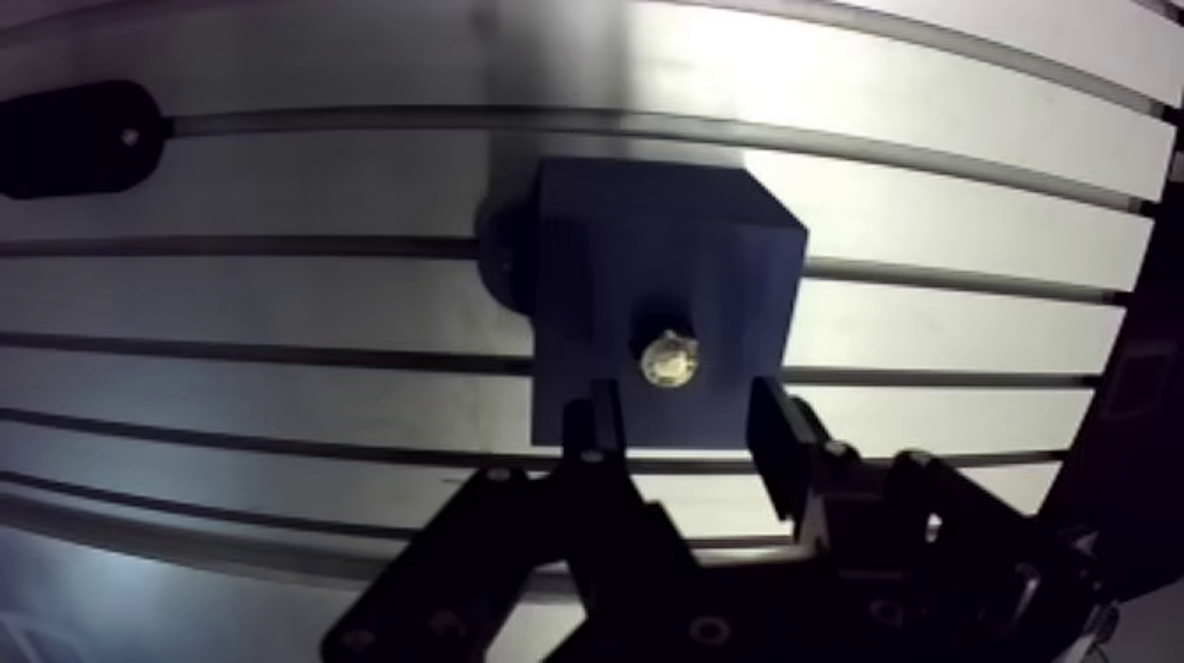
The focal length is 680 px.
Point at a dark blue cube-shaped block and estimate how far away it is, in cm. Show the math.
Pixel: (672, 245)
Endpoints: (536, 300), (792, 308)
Span in pixels = √((792 − 536)² + (308 − 300)²) = 256 px
True span ≈ 7.2 cm
Distance from the camera = focal length × true span ÷ span in pixels = 680 × 7.2 ÷ 256 = 19.1 cm
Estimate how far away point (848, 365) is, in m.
0.278
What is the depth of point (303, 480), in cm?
30.3
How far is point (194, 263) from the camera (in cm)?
25.0
